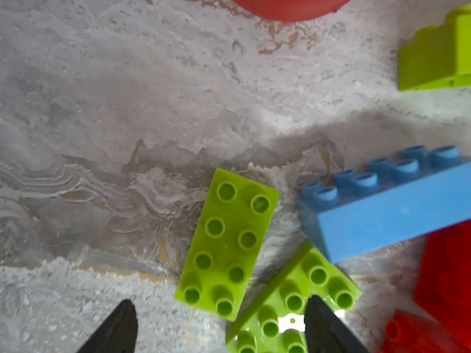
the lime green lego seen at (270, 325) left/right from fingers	right by 1.0 in
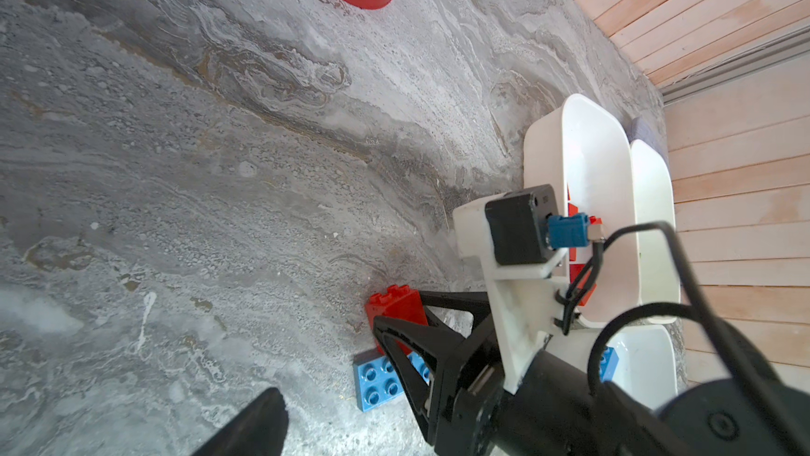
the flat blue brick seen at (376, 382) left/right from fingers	left by 1.7 in
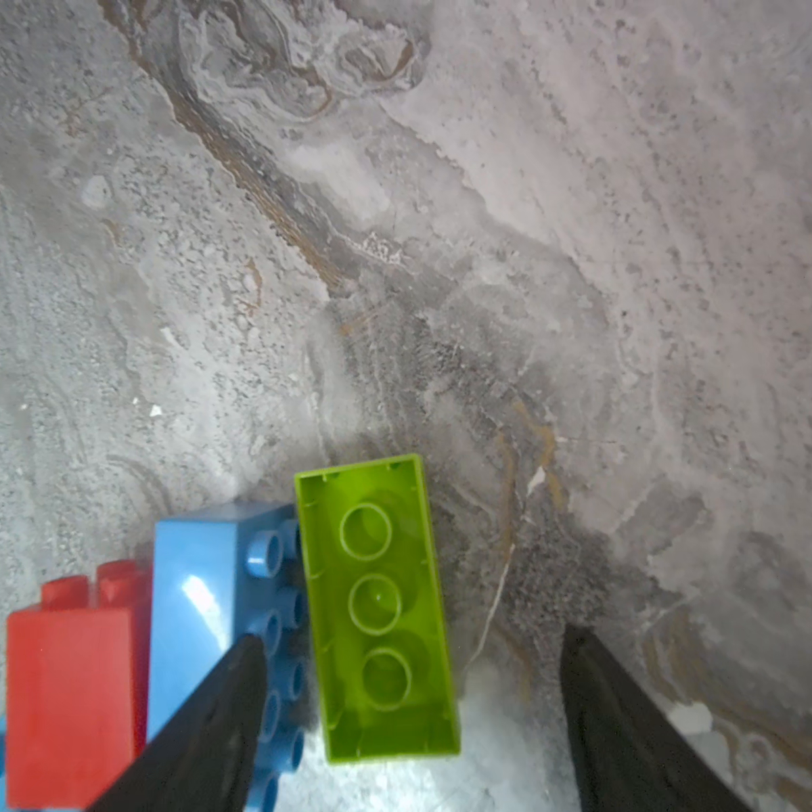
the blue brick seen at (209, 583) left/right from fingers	left by 1.6 in
